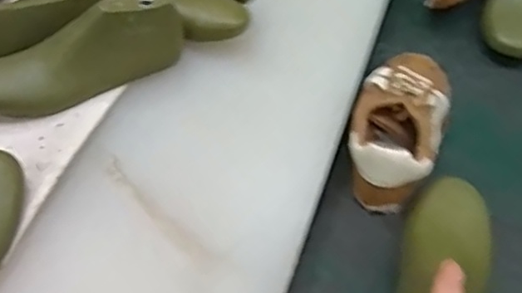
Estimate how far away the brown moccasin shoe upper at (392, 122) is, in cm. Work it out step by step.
Endpoints: (415, 52), (376, 212)
True size: about 17.3 cm
Size in pixels = sqrt((415 - 376)^2 + (212 - 52)^2) = 165 px
Focal length: about 630 px
Distance from the camera = focal length * true size / size in pixels = 630 * 17.3 / 165 = 66.1 cm
